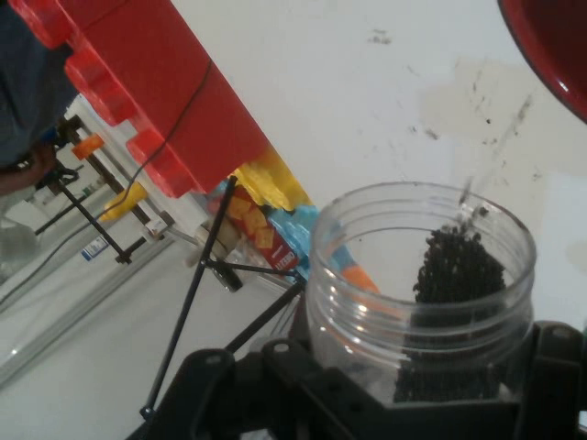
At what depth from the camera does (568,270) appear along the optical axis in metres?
0.394

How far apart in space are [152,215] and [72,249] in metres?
1.556

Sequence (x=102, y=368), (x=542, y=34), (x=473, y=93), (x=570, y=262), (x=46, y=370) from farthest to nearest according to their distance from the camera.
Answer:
(x=46, y=370) → (x=102, y=368) → (x=570, y=262) → (x=473, y=93) → (x=542, y=34)

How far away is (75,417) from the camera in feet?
6.608

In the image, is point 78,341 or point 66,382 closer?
point 66,382

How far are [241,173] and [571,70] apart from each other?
86.6 cm

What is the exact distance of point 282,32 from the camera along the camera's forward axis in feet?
1.541

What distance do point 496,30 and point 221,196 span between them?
87.3 cm

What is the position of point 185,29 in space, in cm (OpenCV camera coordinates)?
(-16.7, -28.5, 84.2)

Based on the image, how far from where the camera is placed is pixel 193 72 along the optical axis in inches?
33.48

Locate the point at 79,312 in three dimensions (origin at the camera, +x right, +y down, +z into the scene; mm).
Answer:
(-1016, 438, 2621)

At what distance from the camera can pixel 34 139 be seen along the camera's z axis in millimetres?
980

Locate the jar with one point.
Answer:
(367,275)

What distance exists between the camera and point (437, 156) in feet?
1.376

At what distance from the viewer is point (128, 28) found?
81.4 centimetres

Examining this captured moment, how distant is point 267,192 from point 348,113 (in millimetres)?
546

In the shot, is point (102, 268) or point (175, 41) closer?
point (175, 41)

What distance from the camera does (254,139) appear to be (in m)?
0.895
